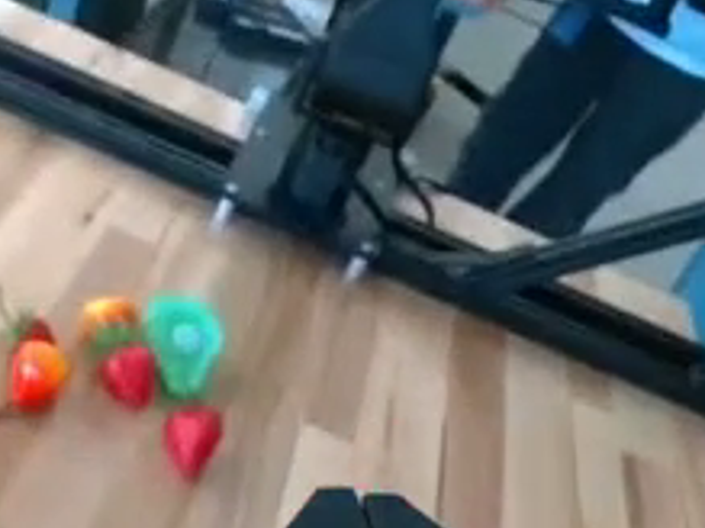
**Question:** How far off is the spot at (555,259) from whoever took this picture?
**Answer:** 780 mm.

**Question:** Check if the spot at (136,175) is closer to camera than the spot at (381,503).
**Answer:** No.

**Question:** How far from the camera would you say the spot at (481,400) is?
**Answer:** 716 mm.

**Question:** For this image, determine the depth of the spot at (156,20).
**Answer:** 2783 mm.

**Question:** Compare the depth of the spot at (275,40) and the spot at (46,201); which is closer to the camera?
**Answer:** The spot at (46,201).

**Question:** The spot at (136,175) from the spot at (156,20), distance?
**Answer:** 2123 mm.

